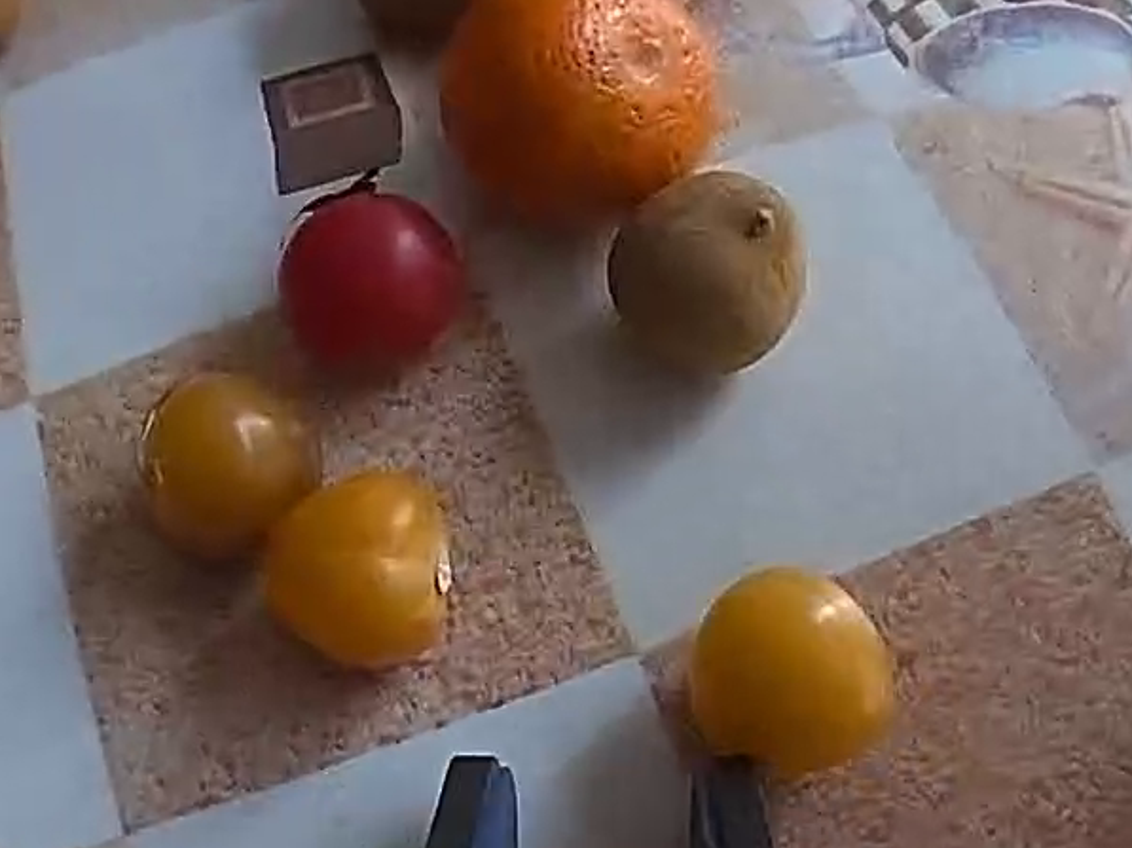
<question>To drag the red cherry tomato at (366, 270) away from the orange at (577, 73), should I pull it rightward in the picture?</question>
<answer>no</answer>
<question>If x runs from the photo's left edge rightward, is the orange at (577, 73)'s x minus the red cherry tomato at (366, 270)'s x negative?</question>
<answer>no</answer>
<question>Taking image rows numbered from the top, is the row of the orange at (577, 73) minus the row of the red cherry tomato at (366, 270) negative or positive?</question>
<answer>negative</answer>
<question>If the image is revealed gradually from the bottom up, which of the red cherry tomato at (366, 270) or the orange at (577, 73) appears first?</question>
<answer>the red cherry tomato</answer>
